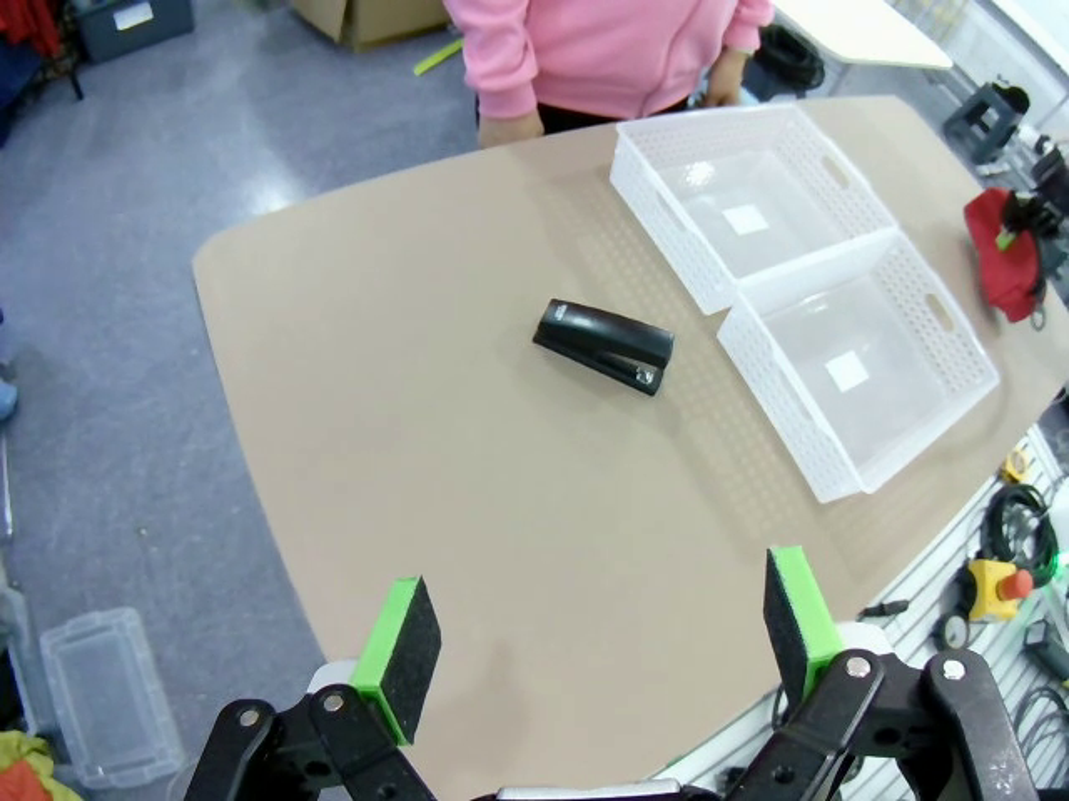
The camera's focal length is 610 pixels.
(1) Can you estimate how long the black stapler is? Answer in inches.
Solution: Approximately 4.3 in
(2) Compute the depth of the black stapler in camera coordinates. Answer in inches.
Solution: Approximately 19.5 in
